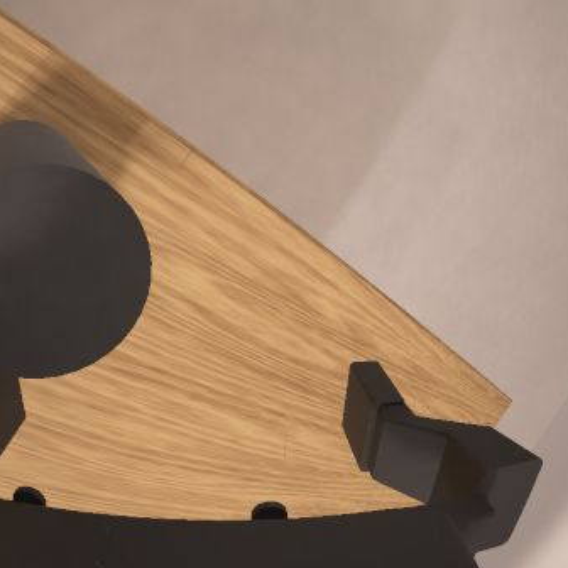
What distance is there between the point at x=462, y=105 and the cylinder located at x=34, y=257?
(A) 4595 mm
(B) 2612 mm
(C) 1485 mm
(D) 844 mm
(C) 1485 mm
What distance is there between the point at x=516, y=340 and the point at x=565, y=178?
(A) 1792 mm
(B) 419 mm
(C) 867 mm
(C) 867 mm
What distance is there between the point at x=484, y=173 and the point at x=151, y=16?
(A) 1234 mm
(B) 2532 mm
(A) 1234 mm
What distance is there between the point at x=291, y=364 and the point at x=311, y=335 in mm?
17 mm
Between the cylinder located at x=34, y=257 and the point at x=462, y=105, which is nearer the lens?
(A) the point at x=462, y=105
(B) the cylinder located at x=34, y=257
(B) the cylinder located at x=34, y=257
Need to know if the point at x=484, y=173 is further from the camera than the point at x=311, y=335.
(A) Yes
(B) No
(A) Yes
